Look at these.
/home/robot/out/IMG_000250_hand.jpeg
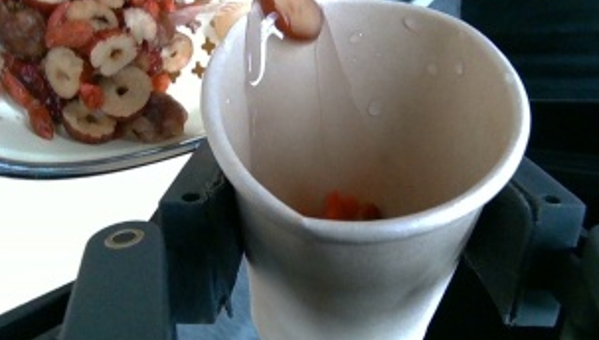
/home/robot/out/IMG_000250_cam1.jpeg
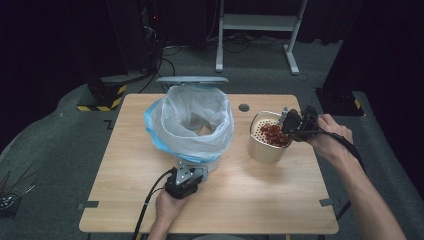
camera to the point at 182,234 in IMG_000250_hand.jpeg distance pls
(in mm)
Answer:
74 mm.
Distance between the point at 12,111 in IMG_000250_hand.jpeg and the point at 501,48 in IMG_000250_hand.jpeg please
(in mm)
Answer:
2193 mm.
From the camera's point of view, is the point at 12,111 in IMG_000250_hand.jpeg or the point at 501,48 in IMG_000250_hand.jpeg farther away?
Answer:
The point at 501,48 in IMG_000250_hand.jpeg.
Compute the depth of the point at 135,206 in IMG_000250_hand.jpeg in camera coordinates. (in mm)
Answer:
281 mm.
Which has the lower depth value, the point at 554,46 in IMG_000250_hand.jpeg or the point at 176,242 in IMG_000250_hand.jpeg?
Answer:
The point at 176,242 in IMG_000250_hand.jpeg.
